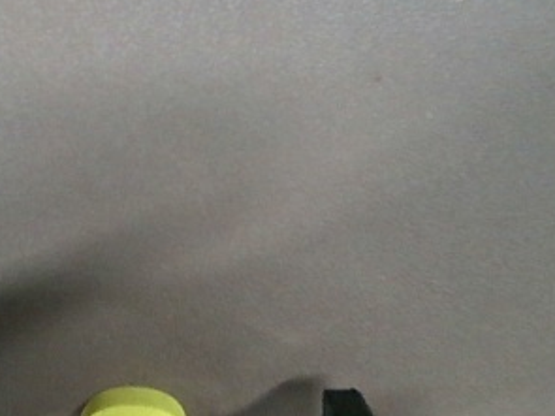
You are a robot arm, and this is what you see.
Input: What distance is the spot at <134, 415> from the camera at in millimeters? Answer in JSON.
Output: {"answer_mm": 149}
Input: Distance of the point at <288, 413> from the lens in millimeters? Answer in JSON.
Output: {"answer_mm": 162}
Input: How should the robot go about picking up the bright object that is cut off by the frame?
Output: Move the camera until the whole object is in view, then close the gripper gently around its sides.
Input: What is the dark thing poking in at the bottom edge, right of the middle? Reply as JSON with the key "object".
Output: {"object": "probably the tip of a gripper finger"}
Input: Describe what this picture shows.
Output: A mostly bare grey surface with soft shadows, with a bright yellow rounded object and a small black tip partly visible at the bottom edge.
